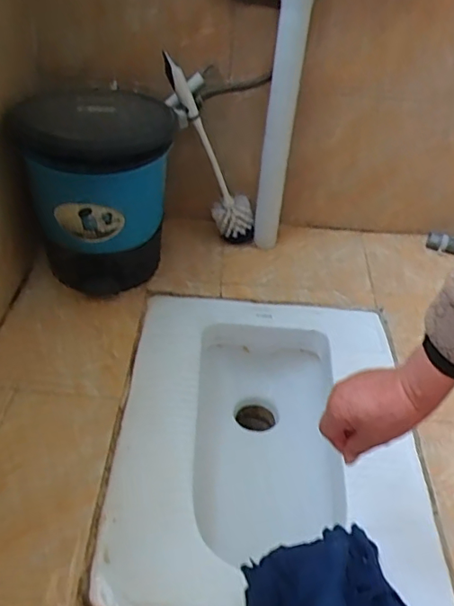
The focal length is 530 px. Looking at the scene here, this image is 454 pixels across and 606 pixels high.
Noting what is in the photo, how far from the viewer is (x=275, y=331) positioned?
39.05 inches

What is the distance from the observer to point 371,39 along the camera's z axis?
32.96 inches

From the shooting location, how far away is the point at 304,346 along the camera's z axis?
1008 mm

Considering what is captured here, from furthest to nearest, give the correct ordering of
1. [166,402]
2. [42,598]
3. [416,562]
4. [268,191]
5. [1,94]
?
[268,191] > [1,94] > [166,402] > [416,562] > [42,598]

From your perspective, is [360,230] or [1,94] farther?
[360,230]

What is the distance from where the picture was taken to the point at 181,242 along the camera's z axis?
1128mm

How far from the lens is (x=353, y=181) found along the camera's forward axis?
106.1cm

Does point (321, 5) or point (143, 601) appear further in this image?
point (321, 5)

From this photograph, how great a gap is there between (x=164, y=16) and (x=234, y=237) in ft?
1.468

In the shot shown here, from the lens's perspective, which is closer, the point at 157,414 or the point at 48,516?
the point at 48,516

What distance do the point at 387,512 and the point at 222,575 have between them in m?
0.235

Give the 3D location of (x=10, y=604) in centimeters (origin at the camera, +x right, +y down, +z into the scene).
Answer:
(-24.1, 33.5, 59.7)

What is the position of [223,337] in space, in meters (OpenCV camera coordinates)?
(-0.007, 0.065, 1.002)

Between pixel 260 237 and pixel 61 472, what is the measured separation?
2.003 feet

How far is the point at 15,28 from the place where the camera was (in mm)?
767

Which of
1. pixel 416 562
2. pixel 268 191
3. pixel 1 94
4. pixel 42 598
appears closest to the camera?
pixel 42 598

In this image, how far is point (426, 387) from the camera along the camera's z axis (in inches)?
18.17

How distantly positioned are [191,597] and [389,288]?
663 mm

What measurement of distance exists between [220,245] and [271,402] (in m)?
0.339

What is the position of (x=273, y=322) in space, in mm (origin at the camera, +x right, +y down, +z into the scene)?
(87, 36, 992)

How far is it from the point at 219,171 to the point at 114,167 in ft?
1.088

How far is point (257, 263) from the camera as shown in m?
1.097

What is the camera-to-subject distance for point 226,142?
41.21 inches
